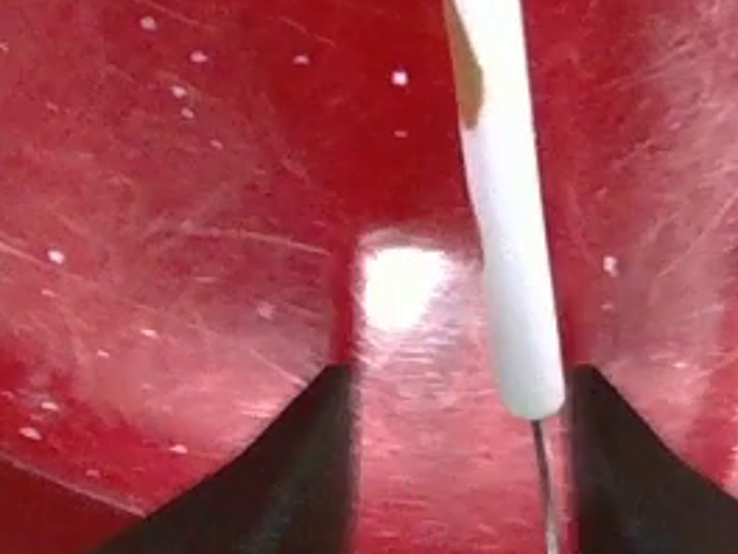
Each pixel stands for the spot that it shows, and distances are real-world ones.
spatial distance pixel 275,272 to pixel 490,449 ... 0.04 m
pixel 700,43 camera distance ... 0.13 m
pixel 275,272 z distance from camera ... 0.15 m
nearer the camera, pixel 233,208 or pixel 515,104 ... pixel 515,104
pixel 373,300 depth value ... 0.15 m
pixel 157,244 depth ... 0.15 m
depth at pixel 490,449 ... 0.16 m
